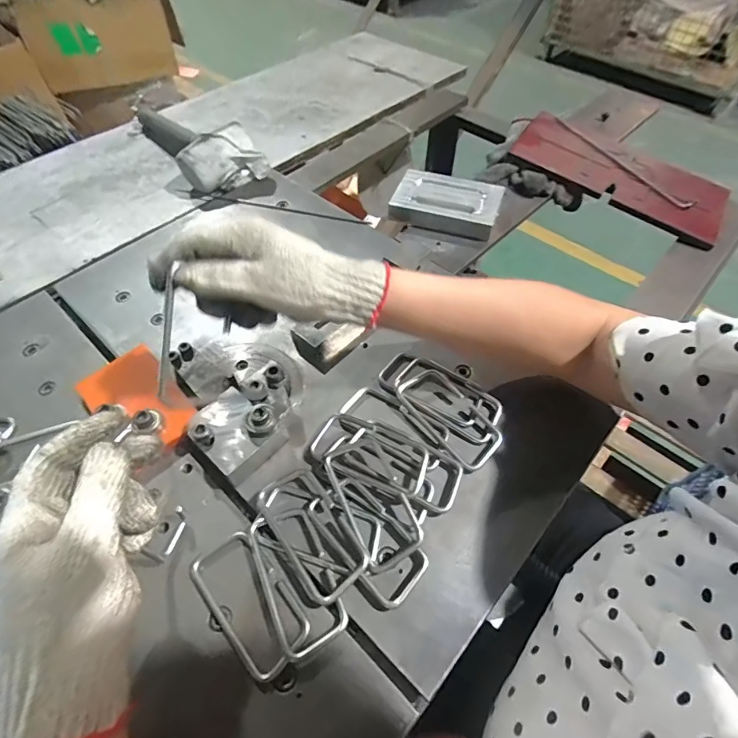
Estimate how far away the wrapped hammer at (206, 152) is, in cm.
66.3
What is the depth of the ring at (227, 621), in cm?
32.8
